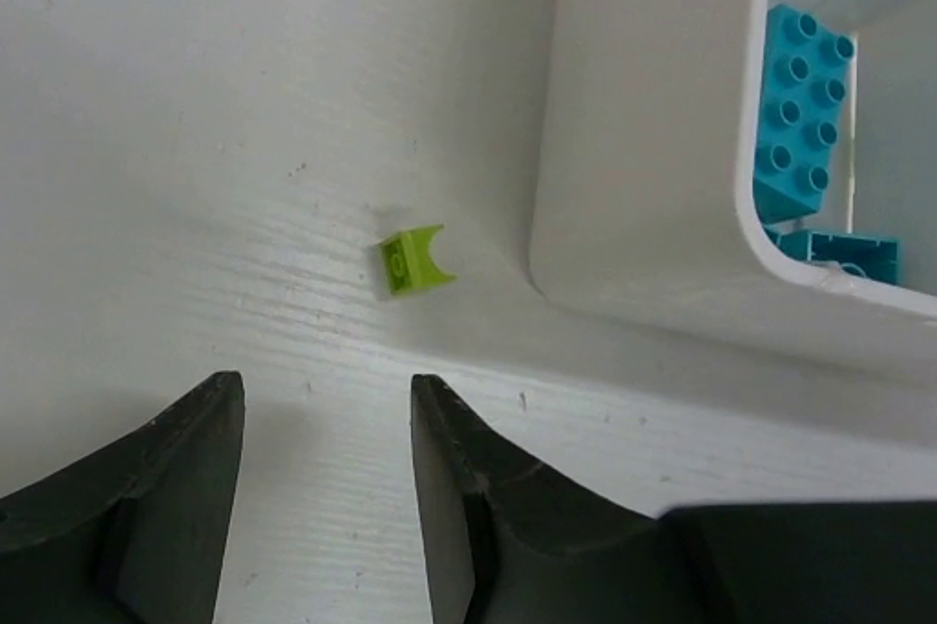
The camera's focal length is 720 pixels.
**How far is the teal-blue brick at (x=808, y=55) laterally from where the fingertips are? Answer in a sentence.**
It comes to 151mm to the right.

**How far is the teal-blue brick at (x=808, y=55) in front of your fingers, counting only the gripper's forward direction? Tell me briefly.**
128mm.

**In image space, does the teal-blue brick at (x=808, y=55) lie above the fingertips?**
Yes.

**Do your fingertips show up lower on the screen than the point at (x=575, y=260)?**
Yes.

